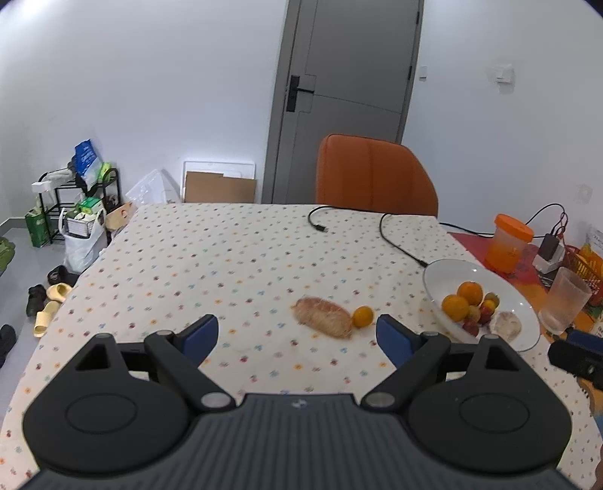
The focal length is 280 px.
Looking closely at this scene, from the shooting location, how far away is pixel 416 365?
74 mm

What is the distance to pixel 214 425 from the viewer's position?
1.94 inches

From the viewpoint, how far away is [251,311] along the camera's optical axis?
314 millimetres

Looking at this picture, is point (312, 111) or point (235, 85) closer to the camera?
point (235, 85)

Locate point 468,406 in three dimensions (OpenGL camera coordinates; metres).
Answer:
(0.041, -0.037, -0.051)

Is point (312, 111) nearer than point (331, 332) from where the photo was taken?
No

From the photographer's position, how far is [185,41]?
1.214m

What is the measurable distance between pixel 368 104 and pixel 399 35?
22.65 inches

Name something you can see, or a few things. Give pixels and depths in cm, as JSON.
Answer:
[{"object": "white plate", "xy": [449, 271], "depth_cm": 40.2}, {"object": "small orange fruit", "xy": [363, 317], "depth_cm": 30.9}, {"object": "orange chair", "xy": [373, 177], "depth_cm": 80.1}]

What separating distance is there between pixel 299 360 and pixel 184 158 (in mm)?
1675

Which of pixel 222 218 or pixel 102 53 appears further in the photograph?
pixel 102 53

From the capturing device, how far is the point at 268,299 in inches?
13.29

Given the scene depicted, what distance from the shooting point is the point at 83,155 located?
1265 millimetres

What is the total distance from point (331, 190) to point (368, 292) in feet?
1.159

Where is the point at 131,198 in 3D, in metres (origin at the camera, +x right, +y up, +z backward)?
(-1.007, 0.322, -1.452)

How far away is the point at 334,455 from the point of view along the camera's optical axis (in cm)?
4.3

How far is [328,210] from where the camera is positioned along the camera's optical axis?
23.88 inches

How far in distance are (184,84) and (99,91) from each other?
1.999 feet
